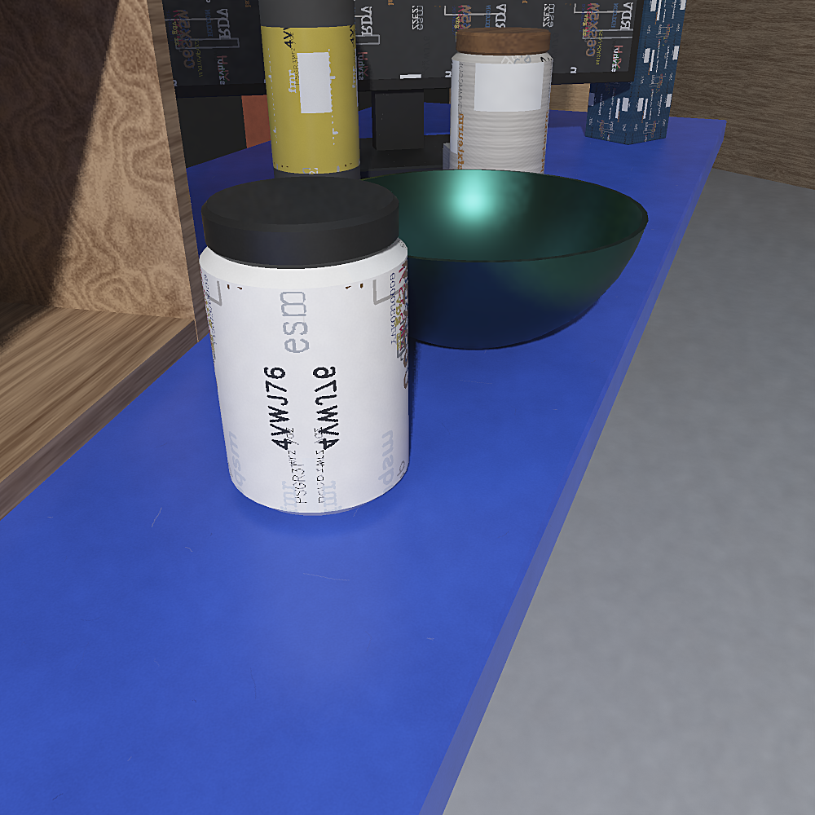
Distance from camera to the surface at (110,9): does it exceed 91 cm? Return a boolean. false
Can you tell how far the jar located at (309,339) is from the camera in cm? Just the number. 26.4
What's the range from the camera to the bowl located at (507,231) in cm? Just the number. 52.6
